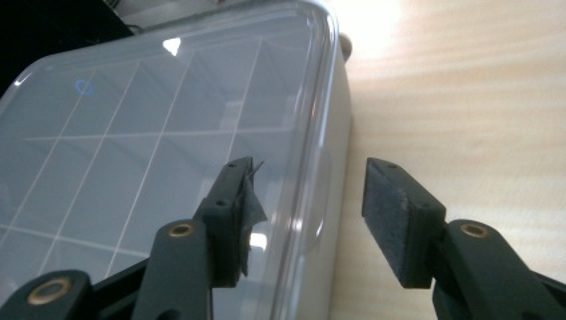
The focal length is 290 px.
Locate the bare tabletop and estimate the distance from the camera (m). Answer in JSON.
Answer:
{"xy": [467, 100], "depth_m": 0.189}

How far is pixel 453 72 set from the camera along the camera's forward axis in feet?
0.657

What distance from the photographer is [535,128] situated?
6.65 inches

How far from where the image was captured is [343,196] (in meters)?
0.199

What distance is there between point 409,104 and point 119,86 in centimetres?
22.6

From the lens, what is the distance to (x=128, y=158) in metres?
0.209

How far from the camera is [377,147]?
202 millimetres

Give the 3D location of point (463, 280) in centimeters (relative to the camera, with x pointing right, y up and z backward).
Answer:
(3.6, -2.4, -5.6)

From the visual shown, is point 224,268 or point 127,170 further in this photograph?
point 127,170

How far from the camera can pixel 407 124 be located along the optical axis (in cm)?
19.8

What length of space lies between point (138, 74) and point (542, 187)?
0.922 feet

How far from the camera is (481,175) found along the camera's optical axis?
0.170m

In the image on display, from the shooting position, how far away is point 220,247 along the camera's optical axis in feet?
0.244

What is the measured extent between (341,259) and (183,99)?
0.505 feet

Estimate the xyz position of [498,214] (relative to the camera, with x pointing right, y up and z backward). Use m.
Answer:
(0.120, -0.030, -0.159)

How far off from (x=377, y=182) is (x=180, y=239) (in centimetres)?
5.9

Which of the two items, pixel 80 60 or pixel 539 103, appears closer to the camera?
pixel 539 103
